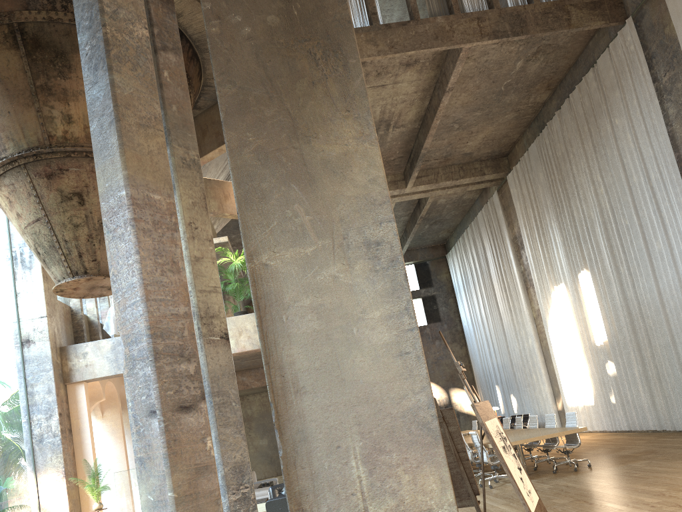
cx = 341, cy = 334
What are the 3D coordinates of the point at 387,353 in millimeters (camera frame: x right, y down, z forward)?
(317, 126, 4009)

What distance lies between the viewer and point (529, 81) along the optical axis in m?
15.2

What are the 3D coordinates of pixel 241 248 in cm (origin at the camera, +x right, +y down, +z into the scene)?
(-374, -326, 2201)

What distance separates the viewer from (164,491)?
307cm

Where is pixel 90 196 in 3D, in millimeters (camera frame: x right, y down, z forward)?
(-2692, -1490, 6283)

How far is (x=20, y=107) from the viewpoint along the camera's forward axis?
591cm

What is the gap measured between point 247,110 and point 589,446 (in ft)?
41.1

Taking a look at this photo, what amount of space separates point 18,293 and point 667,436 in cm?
1369

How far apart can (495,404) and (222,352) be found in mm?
21460

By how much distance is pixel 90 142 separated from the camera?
6.17m

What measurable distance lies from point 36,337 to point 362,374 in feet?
28.8

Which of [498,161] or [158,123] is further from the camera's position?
[498,161]

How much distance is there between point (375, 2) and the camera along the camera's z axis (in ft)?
41.2

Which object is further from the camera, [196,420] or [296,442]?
[296,442]

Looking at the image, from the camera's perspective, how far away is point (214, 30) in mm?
4342

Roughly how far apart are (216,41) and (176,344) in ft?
8.04

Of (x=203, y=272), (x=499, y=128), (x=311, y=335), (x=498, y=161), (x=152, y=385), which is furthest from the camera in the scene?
(x=498, y=161)

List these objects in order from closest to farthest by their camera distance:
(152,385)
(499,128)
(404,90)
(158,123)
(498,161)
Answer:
(152,385) → (158,123) → (404,90) → (499,128) → (498,161)

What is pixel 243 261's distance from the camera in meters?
12.9

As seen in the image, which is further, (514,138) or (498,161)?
(498,161)

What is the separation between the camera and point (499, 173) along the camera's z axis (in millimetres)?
19624

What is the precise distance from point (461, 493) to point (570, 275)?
1211 cm

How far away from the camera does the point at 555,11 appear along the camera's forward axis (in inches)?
488
